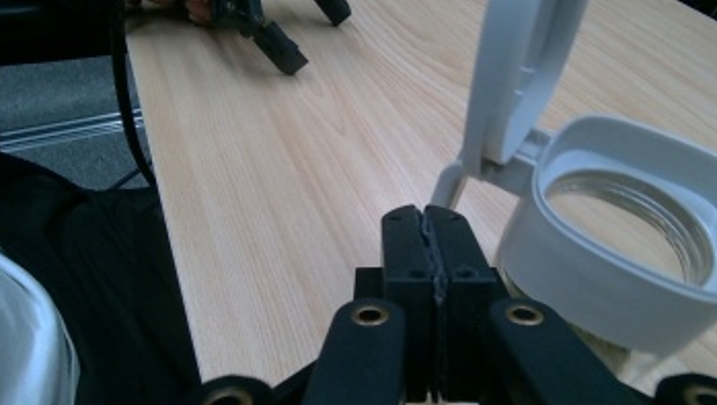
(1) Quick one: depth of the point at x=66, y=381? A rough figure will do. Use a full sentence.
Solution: The distance between the lens and the point at x=66, y=381 is 26cm.
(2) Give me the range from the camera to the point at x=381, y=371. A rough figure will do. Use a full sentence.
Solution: The point at x=381, y=371 appears at a camera distance of 6cm.
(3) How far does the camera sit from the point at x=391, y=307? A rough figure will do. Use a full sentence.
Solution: The distance from the camera to the point at x=391, y=307 is 7cm.
